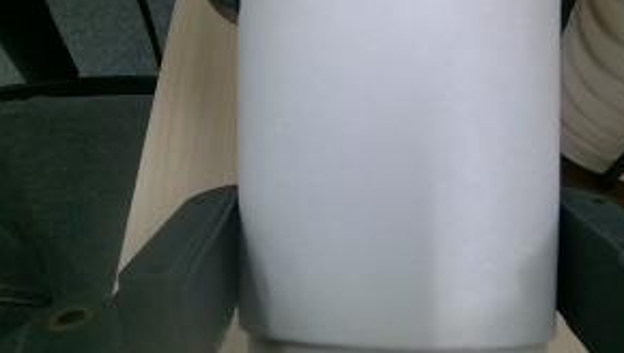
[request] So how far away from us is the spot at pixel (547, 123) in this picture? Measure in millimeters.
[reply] It's about 80 millimeters away.
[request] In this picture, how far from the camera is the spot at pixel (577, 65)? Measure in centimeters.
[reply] I'd estimate 19.7 centimeters.
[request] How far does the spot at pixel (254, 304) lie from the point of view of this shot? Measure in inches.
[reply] The camera is 3.3 inches from the spot at pixel (254, 304).
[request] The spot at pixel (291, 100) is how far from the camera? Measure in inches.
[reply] About 3.1 inches.
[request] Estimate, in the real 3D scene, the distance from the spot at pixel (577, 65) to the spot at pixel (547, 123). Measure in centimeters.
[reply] Straight line: 14.5 centimeters.
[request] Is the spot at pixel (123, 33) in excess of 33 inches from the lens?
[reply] Yes.
